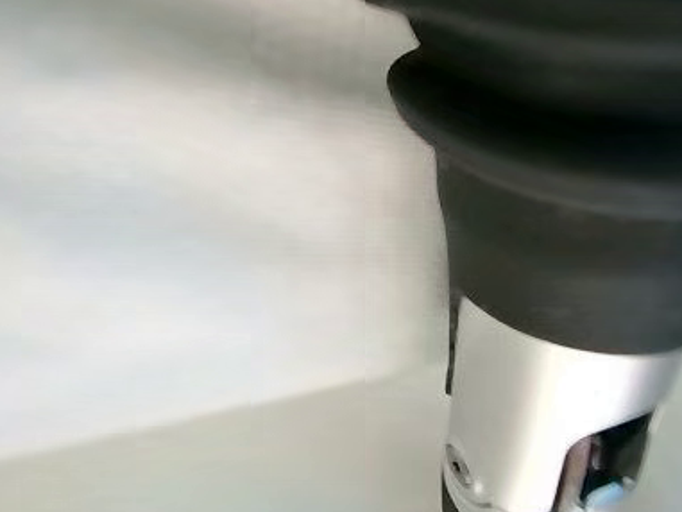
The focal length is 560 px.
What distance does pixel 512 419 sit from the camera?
0.330 feet

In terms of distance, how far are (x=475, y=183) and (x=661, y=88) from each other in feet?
0.081

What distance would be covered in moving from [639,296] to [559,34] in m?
0.039

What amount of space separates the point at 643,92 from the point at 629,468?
70 mm

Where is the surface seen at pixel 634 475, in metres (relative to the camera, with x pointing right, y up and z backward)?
(0.051, -0.038, -0.108)

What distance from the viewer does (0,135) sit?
0.091m

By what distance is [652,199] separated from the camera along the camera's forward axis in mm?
67

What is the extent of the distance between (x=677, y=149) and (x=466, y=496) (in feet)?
0.247

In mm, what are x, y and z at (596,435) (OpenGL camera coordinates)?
(41, -29, -100)

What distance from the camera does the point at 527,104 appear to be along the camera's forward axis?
7.1 centimetres

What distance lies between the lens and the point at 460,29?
0.069 m

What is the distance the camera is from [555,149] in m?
0.070

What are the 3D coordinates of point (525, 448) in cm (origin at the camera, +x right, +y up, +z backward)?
(3.1, -3.2, -10.2)

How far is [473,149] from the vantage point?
0.076 meters

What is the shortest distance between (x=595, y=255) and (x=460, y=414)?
44 millimetres

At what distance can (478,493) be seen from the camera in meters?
0.111

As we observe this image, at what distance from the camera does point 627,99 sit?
0.217 feet
